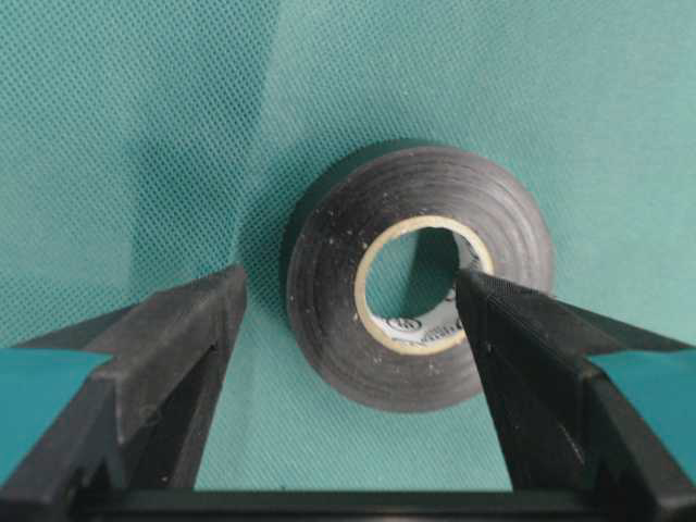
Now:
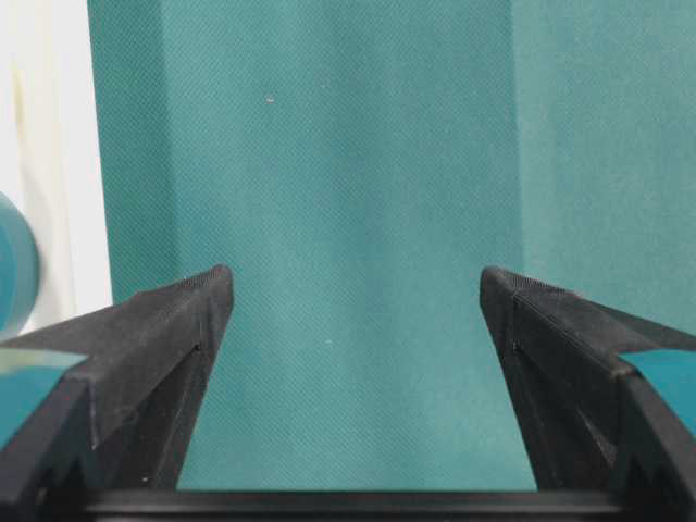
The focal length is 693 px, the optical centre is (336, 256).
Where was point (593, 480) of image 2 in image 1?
on the gripper
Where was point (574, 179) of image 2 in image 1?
out of view
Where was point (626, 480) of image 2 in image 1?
on the gripper
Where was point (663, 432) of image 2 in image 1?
on the gripper
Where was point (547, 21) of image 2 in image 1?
out of view
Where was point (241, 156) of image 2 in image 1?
out of view
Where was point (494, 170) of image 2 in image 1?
out of view
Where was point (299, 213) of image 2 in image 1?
out of view
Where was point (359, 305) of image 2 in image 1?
out of view
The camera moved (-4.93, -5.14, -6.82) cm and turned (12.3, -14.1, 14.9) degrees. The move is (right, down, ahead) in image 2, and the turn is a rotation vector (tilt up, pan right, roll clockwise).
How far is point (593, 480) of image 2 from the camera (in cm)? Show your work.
Same point in image 1: it moves with the camera, so can't triangulate
Depth by eye ≈ 12.1 cm
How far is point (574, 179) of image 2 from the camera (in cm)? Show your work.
Same point in image 1: out of view, so can't triangulate
Depth by eye ≈ 24.3 cm
